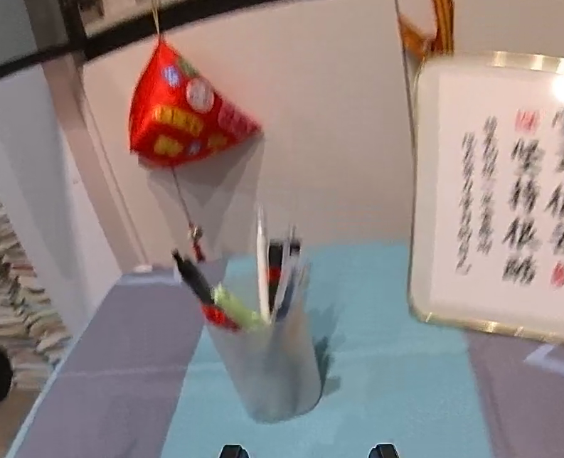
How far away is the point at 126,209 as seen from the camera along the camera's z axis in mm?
805

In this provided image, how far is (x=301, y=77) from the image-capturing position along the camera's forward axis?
63.7cm

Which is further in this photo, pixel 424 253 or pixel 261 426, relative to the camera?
pixel 424 253

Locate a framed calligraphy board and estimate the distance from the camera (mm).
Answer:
[521, 200], 332 mm

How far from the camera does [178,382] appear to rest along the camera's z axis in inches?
14.79

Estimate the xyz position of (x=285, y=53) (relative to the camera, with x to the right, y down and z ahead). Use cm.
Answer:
(0.2, -26.6, 62.4)

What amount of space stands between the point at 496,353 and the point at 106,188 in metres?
0.700

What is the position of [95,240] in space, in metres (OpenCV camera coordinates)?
(-0.348, 0.007, 0.774)

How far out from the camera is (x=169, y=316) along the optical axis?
47.6 cm

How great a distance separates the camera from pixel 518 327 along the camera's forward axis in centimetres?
33.4

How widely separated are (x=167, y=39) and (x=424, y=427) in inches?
25.22

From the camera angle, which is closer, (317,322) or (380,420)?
(380,420)

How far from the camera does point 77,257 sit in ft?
2.624

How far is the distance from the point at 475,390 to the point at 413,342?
75mm

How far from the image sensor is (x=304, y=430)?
30.0cm

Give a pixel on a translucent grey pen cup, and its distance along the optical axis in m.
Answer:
(276,374), 0.291 m

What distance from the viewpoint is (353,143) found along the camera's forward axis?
672mm

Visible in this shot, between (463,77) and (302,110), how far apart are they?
0.338 meters

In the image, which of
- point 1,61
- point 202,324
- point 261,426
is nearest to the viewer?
point 261,426
